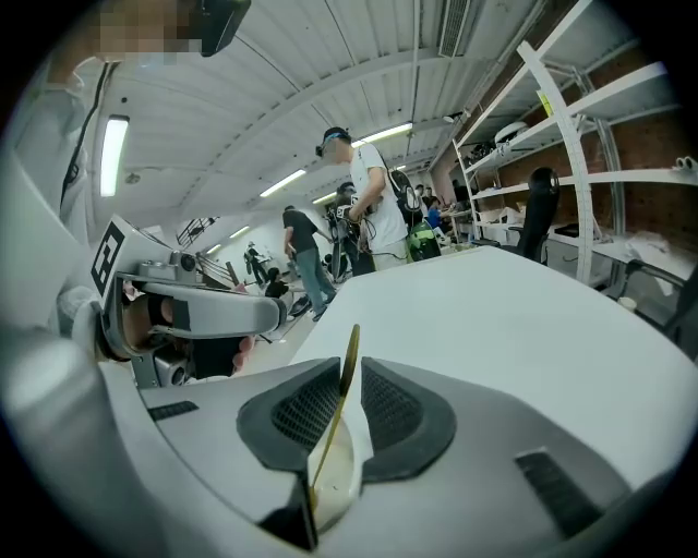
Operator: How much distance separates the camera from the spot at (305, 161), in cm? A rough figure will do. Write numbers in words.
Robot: three hundred twenty-five centimetres
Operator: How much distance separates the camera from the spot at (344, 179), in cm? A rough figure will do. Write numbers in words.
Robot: four hundred seventy-three centimetres
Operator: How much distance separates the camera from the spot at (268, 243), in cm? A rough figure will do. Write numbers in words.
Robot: five hundred three centimetres
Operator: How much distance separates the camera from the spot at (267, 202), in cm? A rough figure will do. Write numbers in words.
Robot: four hundred fifty-four centimetres
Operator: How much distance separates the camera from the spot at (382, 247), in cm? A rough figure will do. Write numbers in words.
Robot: one hundred six centimetres
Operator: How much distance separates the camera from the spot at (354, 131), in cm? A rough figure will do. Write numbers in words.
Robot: two hundred fifty-seven centimetres
